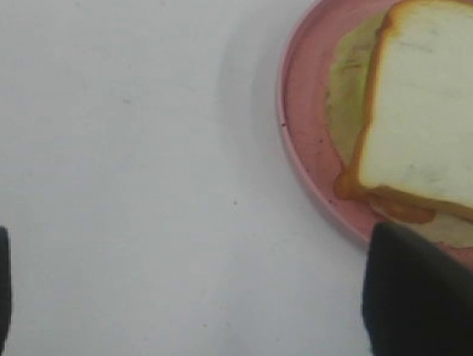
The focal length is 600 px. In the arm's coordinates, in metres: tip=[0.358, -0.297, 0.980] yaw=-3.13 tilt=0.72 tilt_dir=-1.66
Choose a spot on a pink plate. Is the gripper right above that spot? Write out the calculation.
Pink plate: at (305, 105)
Where the gripper would land: (142, 309)
Gap right in the image: about 0.101 m
Gap up in the image: about 0.125 m
Image right, in the arm's axes = (cos(yaw), sin(yaw)) = (cos(-3.13), sin(-3.13)) = (-1.000, -0.012)
Image up, in the arm's axes = (-sin(yaw), cos(yaw)) = (0.012, -1.000)
Move = gap right * image right + gap up * image up = 0.101 * (-1.000, -0.012) + 0.125 * (0.012, -1.000) = (-0.100, -0.126) m
Goal = tip + move = (0.358, -0.297) + (-0.100, -0.126) = (0.258, -0.423) m
Length of the move = sqrt((-0.100)^2 + (-0.126)^2) = 0.161 m
Lined up (within 0.02 m)? 0.161 >= 0.02, so no
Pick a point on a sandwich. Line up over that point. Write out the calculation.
Sandwich: at (450, 117)
Where the gripper would land: (142, 309)
Gap right in the image: about 0.172 m
Gap up in the image: about 0.103 m
Image right, in the arm's axes = (cos(yaw), sin(yaw)) = (cos(-3.13), sin(-3.13)) = (-1.000, -0.012)
Image up, in the arm's axes = (-sin(yaw), cos(yaw)) = (0.012, -1.000)
Move = gap right * image right + gap up * image up = 0.172 * (-1.000, -0.012) + 0.103 * (0.012, -1.000) = (-0.171, -0.105) m
Goal = tip + move = (0.358, -0.297) + (-0.171, -0.105) = (0.187, -0.402) m
Length of the move = sqrt((-0.171)^2 + (-0.105)^2) = 0.201 m
Already lined up (within 0.02 m)? 0.201 >= 0.02, so no
